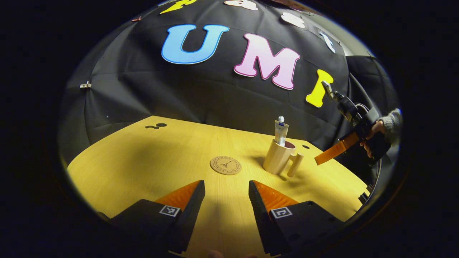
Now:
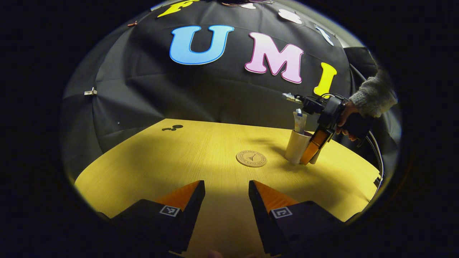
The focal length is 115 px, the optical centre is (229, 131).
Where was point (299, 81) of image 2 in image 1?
[290, 87]
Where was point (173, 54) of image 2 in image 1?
[164, 52]
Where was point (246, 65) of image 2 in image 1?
[236, 67]
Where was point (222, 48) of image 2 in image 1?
[213, 48]
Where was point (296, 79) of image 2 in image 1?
[287, 85]
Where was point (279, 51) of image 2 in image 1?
[274, 54]
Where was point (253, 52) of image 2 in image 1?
[245, 54]
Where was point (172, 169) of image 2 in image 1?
[144, 167]
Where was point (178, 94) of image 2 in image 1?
[165, 93]
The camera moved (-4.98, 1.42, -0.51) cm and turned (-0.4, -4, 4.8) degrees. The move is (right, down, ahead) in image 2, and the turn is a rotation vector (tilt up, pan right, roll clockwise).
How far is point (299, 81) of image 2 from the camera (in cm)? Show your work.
Same point in image 1: (290, 87)
Lens distortion: too large to triangulate
Depth by eye ≈ 54.4 cm
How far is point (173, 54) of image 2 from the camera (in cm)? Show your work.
Same point in image 1: (164, 52)
Lens distortion: too large to triangulate
Depth by eye ≈ 40.4 cm
